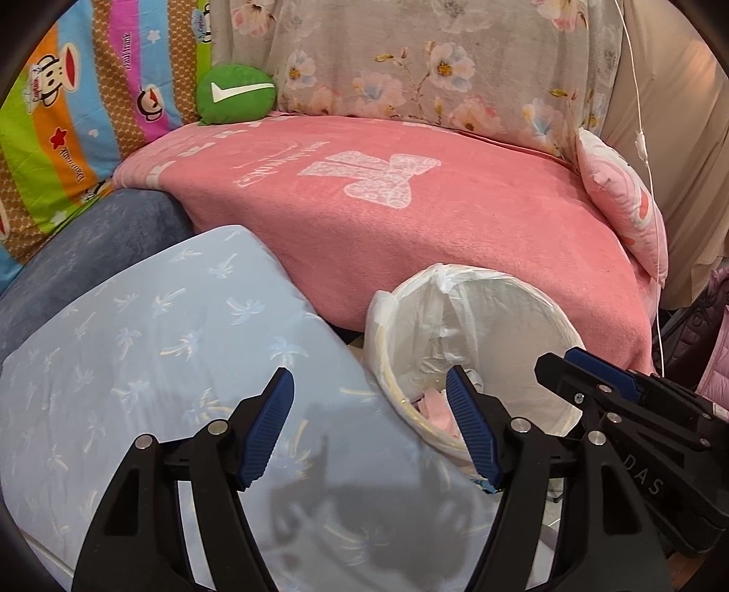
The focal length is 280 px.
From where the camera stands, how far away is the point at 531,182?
54.1 centimetres

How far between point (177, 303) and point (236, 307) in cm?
8.8

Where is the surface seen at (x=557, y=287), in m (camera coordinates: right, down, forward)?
(0.254, -0.015, 0.320)

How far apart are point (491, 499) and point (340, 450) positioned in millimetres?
136

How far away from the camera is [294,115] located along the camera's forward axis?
3.153 feet

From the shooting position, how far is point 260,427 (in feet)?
0.263

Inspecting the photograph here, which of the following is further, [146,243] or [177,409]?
[146,243]

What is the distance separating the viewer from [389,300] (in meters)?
0.295

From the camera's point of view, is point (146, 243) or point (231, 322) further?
point (146, 243)

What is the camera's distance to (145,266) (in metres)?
0.340

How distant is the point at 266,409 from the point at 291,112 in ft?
4.160

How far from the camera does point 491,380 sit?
428 millimetres

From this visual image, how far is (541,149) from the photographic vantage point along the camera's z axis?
708 millimetres

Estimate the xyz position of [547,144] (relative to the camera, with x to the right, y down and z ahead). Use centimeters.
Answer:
(58.4, -50.7, 68.5)

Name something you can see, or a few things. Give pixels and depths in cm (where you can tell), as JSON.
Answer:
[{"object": "green cushion", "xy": [237, 95], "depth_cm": 81.5}, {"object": "pink blanket", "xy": [410, 227], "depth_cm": 37.0}, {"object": "pink pillow", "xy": [624, 205]}, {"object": "pale blue pillow", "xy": [159, 364], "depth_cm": 23.3}]

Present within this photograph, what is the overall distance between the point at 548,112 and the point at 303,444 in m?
1.028

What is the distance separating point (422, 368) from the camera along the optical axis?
1.552 ft

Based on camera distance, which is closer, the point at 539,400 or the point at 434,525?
the point at 434,525
